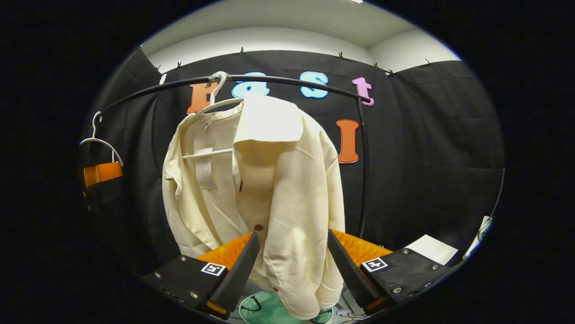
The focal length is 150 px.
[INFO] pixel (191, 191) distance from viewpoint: 251 millimeters.
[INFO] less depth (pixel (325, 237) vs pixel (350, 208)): Pixel (325, 237).
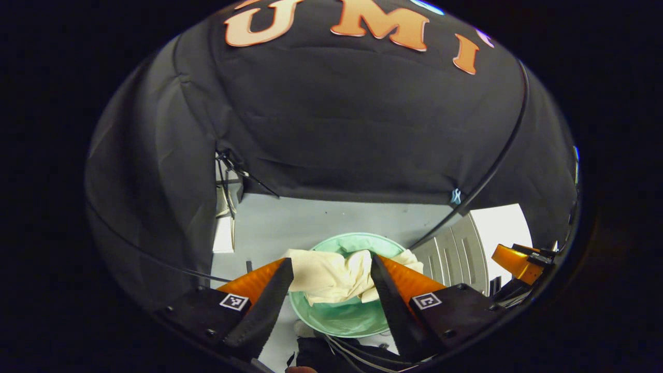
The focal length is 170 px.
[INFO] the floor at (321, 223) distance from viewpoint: 1087 millimeters.
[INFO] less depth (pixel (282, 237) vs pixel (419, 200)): Pixel (282, 237).
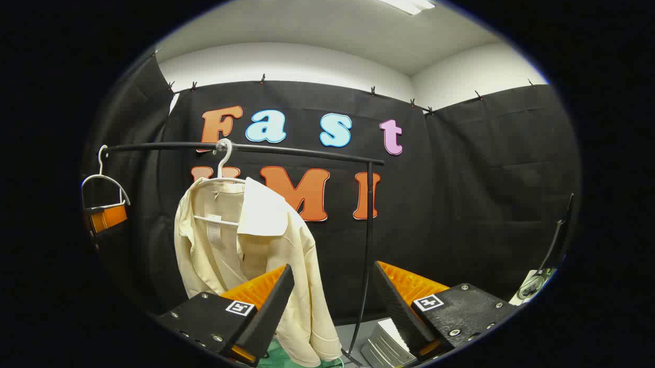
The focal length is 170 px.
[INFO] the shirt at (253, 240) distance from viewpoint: 248 millimeters.
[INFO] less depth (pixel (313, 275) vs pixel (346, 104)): Pixel (313, 275).
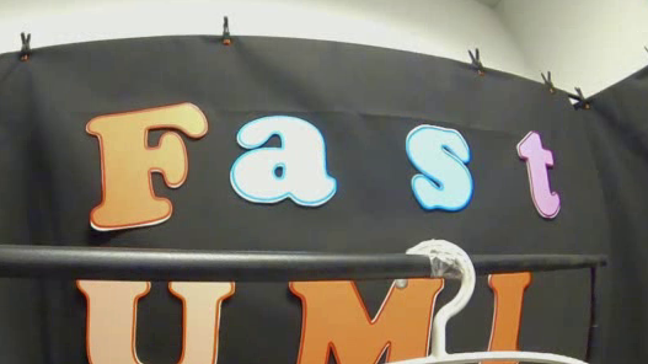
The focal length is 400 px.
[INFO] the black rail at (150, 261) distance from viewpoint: 177 millimeters.
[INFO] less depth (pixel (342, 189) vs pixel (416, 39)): Pixel (342, 189).
